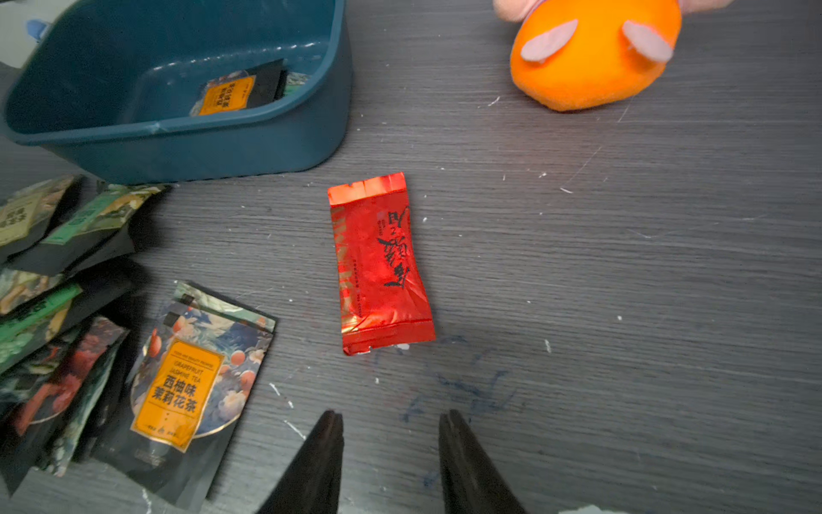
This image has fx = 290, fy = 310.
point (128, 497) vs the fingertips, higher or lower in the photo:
Lower
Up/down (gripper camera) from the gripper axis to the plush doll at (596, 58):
Up
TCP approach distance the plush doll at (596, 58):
13 cm
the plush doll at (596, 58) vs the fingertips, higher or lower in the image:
Higher
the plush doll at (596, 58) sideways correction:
11 cm to the right
